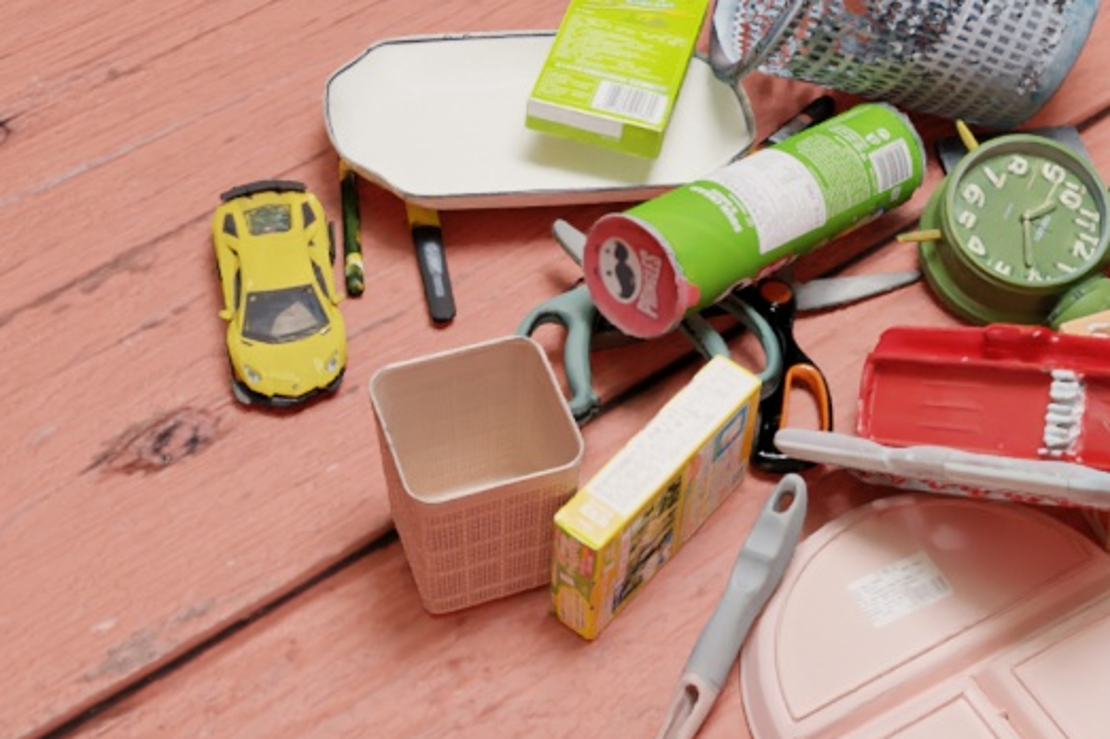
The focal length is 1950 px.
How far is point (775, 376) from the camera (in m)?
1.14
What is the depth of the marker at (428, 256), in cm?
116.5
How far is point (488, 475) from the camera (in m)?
0.95
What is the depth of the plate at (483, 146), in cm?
121.4
